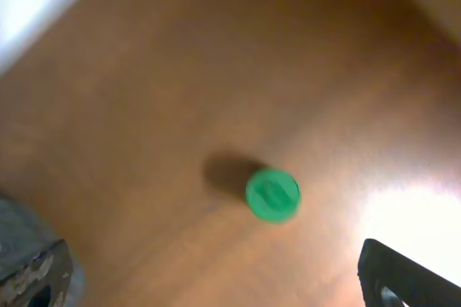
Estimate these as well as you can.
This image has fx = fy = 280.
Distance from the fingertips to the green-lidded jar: 26.0 centimeters.
